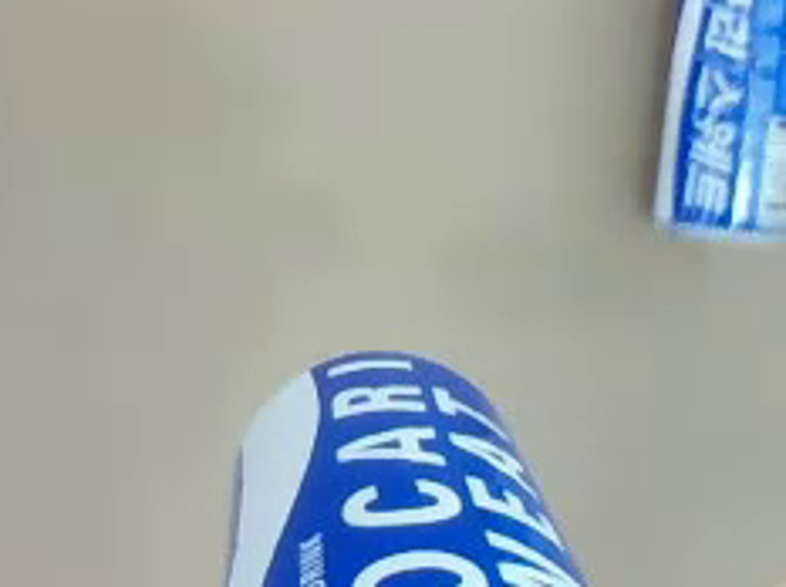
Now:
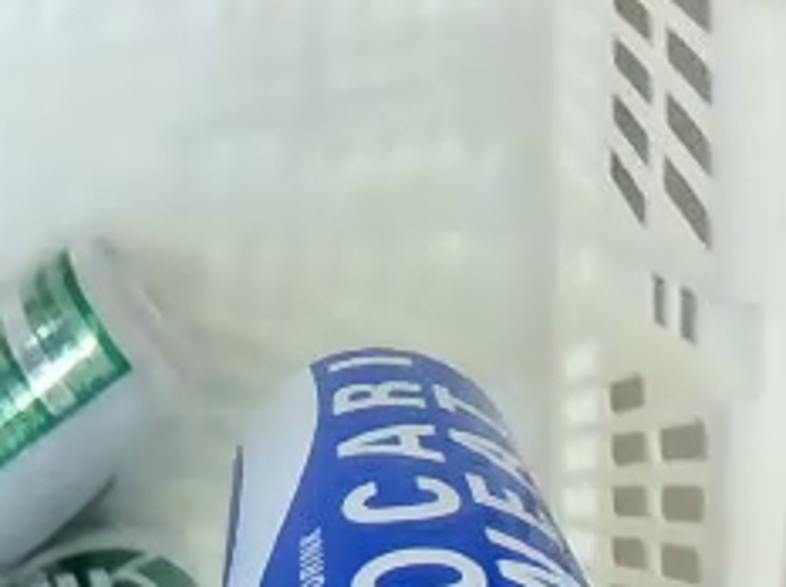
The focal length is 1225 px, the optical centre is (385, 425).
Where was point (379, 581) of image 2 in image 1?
moved
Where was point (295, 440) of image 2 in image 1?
moved
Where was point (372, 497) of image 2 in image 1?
moved
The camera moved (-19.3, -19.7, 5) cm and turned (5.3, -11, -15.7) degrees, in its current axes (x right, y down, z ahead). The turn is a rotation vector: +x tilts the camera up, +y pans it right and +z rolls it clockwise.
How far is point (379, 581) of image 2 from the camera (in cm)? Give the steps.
In image 1: it moved, so can't triangulate
Estimated depth ≈ 13.1 cm
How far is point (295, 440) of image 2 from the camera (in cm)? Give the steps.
In image 1: it moved, so can't triangulate
Estimated depth ≈ 18.0 cm
